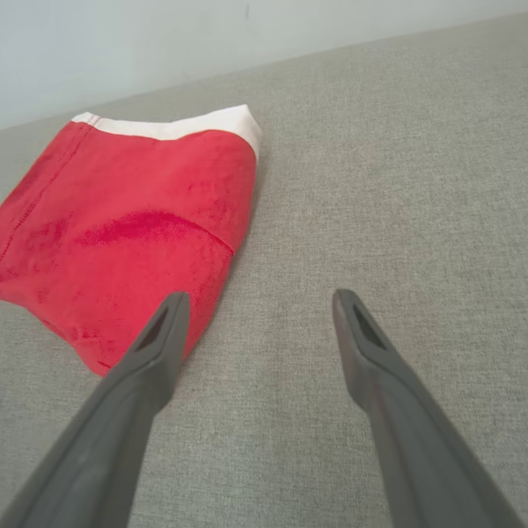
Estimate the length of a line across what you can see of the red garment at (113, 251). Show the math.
Real size ≈ 16.5 cm
Edges: (57, 333), (210, 113)
Size in the image = √((210 - 57)² + (333 - 113)²) = 268 px
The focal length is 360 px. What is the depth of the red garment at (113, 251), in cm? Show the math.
Depth = focal length · real size / size in the image = 360 · 16.5 / 268 = 22.2 cm
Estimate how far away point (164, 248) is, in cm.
21.1
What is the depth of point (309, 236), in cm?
22.7
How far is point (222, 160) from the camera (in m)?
0.22
